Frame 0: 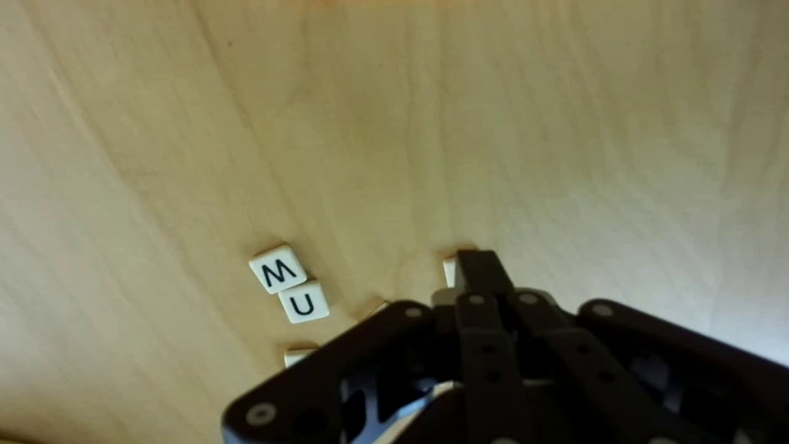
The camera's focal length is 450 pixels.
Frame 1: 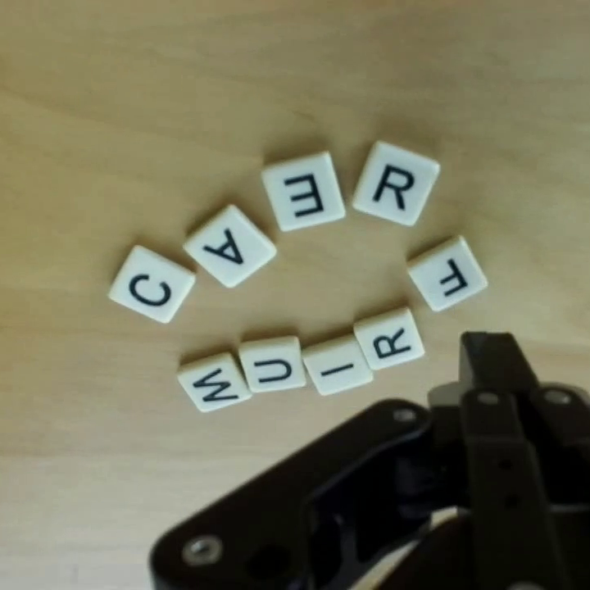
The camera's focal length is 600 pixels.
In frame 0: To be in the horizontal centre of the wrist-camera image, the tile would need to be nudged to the right.
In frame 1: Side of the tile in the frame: left.
